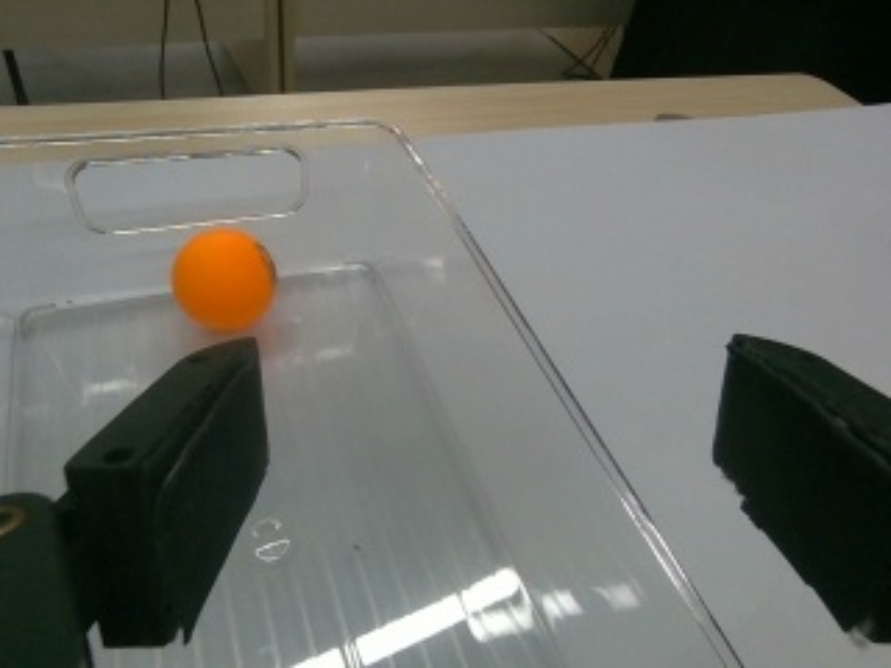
> Before I do anything, I need to know how wide the orange table tennis ball at (224, 268) is. Answer in cm.
3.7cm or so.
> Estimate the distance from the camera to the orange table tennis ball at (224, 268). Answer in cm.
Its depth is about 22.9cm.
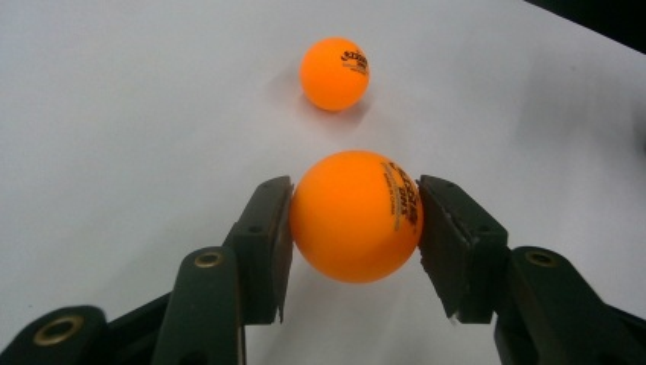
> Estimate the distance from the camera to the orange table tennis ball at (355, 209). Answer in cm.
Its depth is about 7.4cm.
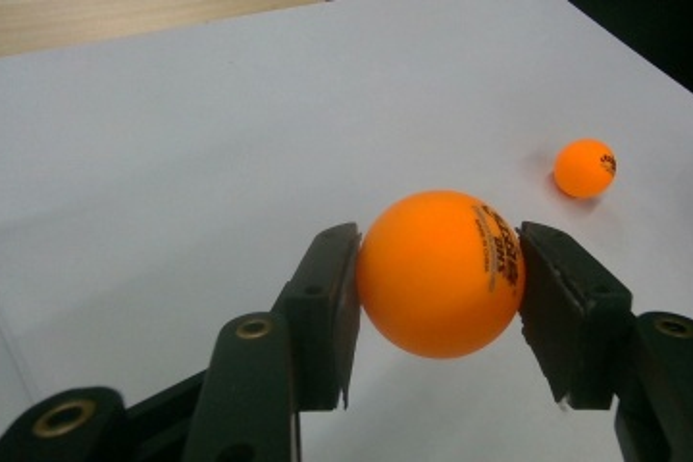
> Estimate the distance from the camera to the orange table tennis ball at (439, 264). Answer in cm.
Its depth is about 7.5cm.
